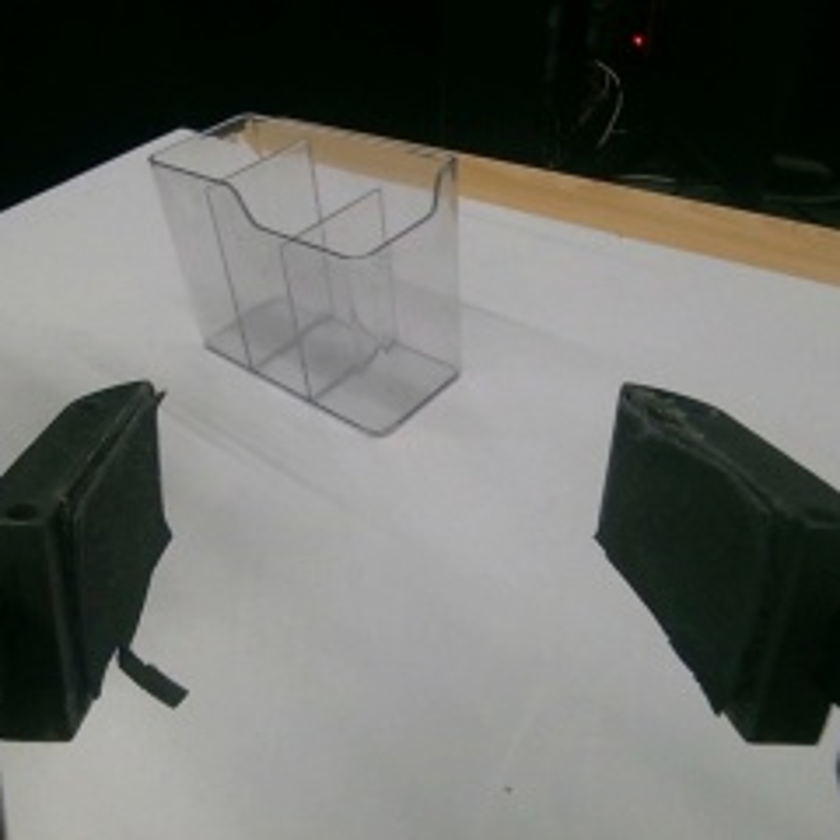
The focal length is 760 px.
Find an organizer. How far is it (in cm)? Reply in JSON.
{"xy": [355, 274], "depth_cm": 27.2}
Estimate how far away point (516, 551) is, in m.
0.269
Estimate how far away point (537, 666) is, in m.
0.234
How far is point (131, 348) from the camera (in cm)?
40.3
